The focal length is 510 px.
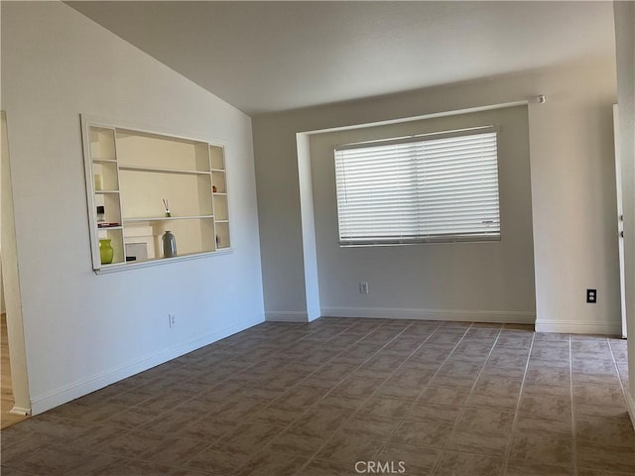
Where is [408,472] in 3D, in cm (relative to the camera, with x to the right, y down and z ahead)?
(41, 106, 231)

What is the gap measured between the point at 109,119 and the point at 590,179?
3.99m

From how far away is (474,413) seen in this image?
9.59ft

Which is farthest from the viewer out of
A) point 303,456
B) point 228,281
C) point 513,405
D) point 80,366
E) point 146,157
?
point 146,157

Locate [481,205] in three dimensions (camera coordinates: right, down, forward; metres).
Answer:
(1.63, -0.32, 5.10)

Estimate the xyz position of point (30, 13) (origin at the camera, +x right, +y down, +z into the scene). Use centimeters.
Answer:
(-188, -147, 336)

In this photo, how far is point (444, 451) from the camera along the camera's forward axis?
8.18ft

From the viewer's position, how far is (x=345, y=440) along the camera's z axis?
106 inches

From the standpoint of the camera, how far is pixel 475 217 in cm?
514

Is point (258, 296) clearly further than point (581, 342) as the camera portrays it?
Yes

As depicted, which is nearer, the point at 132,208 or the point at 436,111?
the point at 436,111

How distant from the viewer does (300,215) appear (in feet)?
18.5

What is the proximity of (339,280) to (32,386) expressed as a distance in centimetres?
334

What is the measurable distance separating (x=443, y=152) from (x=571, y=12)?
76.0 inches

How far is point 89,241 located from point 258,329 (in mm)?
2239

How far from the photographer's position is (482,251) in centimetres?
512

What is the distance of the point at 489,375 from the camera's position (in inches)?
140

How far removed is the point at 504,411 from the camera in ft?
9.59

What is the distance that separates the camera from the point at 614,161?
432cm

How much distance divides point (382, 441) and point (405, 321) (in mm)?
2843

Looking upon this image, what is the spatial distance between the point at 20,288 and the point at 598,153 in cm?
454

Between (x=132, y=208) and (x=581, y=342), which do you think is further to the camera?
(x=132, y=208)

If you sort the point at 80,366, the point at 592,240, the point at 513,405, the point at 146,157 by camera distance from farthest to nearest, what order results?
the point at 146,157
the point at 592,240
the point at 80,366
the point at 513,405
